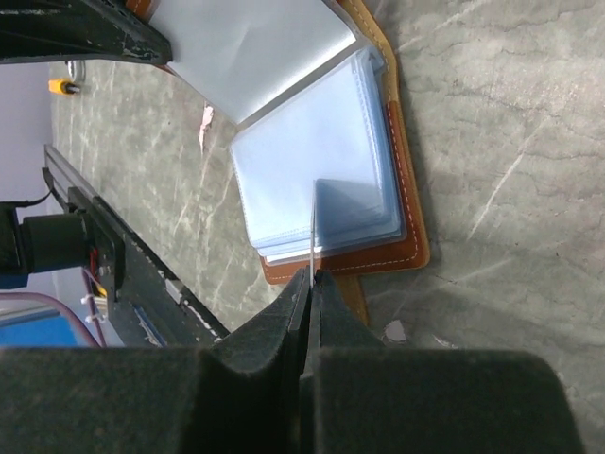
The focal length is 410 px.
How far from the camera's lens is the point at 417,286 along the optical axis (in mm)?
148

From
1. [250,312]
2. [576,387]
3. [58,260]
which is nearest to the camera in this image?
[576,387]

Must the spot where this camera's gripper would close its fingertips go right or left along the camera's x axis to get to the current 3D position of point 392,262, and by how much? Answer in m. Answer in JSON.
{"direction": "right", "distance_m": 0.028}

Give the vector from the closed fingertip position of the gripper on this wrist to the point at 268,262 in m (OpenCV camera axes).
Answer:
(-0.021, 0.000, 0.056)

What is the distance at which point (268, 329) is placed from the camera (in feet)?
0.292

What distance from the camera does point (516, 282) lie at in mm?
119

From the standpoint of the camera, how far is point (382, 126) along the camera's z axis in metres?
0.139

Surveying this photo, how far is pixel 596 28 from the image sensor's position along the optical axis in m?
0.097

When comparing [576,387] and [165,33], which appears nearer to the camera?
[576,387]

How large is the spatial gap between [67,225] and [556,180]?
48.0 cm

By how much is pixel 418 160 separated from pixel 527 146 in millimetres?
38

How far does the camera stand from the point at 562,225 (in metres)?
0.108

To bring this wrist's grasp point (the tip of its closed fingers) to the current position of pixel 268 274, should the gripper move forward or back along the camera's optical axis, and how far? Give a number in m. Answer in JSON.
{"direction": "forward", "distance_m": 0.063}

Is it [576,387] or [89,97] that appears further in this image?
[89,97]

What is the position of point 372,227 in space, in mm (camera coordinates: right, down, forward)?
(25, 0, 145)

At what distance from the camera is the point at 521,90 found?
0.112 metres

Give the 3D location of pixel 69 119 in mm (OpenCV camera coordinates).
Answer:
(-306, -141, 556)

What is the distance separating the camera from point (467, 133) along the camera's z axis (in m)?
0.127

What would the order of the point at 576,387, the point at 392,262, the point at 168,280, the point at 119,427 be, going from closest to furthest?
the point at 119,427 → the point at 576,387 → the point at 392,262 → the point at 168,280

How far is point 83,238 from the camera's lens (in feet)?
1.527

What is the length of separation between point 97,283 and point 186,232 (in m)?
0.240

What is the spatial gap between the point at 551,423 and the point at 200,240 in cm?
27.2

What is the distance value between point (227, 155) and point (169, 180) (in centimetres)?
9.3

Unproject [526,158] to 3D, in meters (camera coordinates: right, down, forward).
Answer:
(0.064, -0.020, 0.113)

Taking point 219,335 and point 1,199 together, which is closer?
point 219,335

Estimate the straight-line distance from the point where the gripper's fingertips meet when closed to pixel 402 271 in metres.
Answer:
0.034

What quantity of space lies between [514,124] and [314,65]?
7.8 cm
